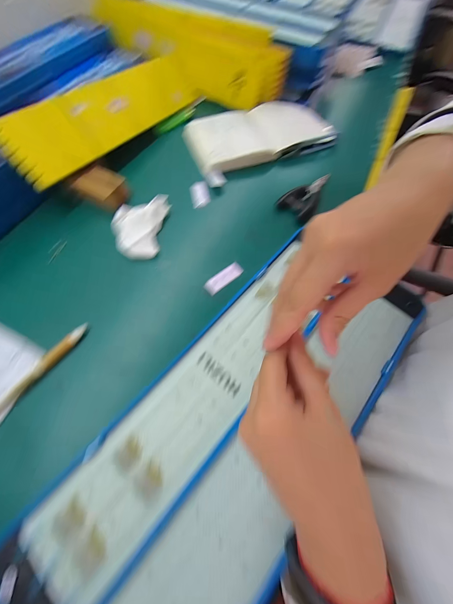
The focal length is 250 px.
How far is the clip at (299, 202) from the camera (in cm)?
37.4
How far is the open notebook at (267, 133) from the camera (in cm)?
43.3
